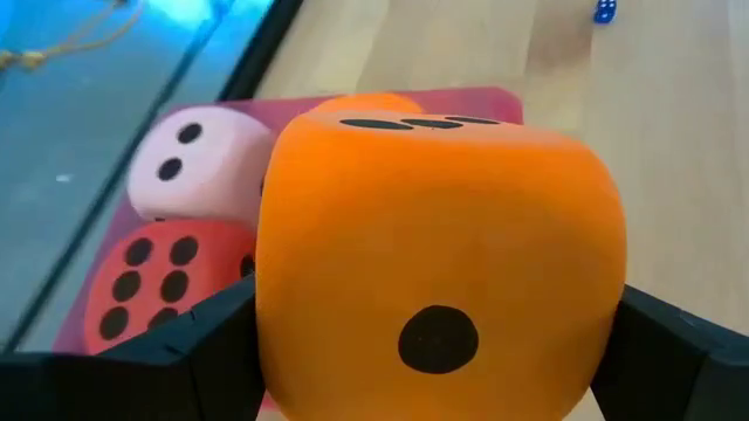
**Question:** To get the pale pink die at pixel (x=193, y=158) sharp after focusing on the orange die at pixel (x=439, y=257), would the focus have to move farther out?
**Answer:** yes

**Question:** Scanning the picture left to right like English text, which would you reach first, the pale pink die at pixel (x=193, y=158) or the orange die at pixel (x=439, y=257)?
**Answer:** the pale pink die

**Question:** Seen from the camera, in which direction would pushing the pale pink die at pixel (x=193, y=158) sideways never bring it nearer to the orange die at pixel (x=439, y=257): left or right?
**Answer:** left

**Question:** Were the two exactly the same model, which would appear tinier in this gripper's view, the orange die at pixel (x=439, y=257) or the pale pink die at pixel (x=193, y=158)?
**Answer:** the pale pink die

